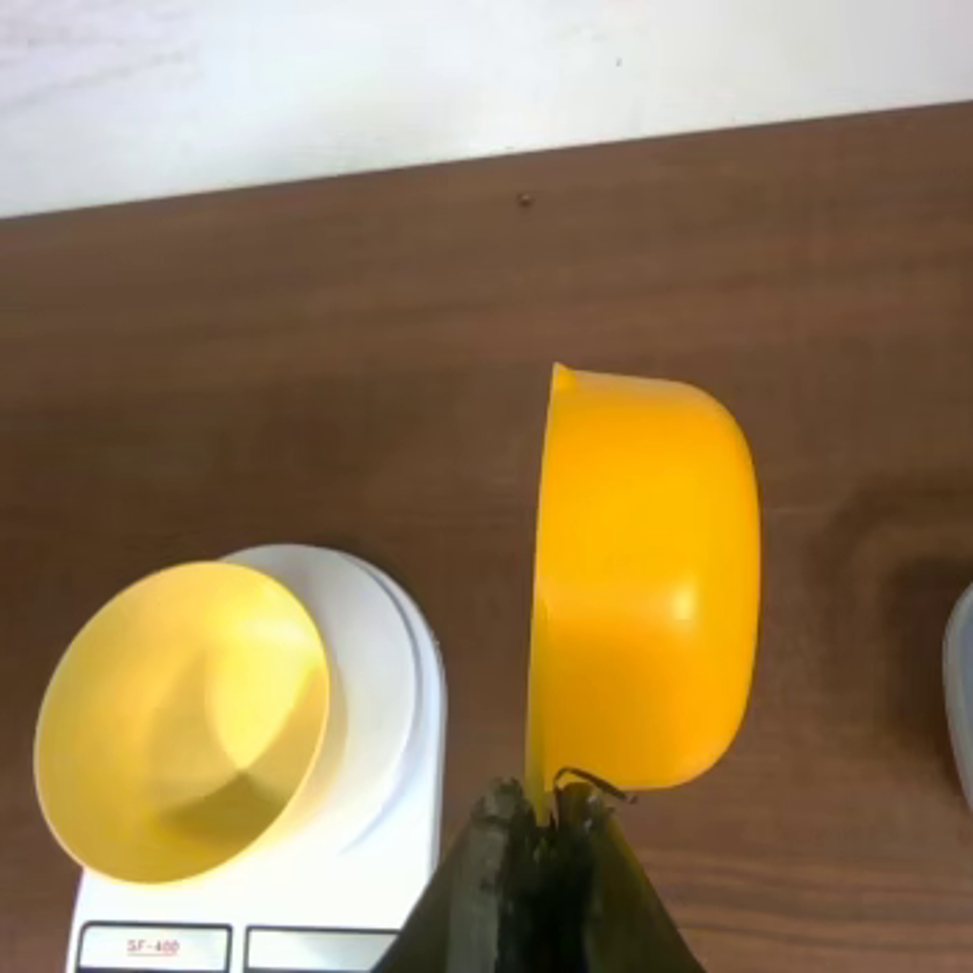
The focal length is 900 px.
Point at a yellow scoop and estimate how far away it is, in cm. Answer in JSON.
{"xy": [186, 703], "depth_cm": 38.0}
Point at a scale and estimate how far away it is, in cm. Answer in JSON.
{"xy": [272, 927], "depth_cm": 35.3}
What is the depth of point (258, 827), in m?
0.350
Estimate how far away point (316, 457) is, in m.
0.472
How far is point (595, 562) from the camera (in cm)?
10.0
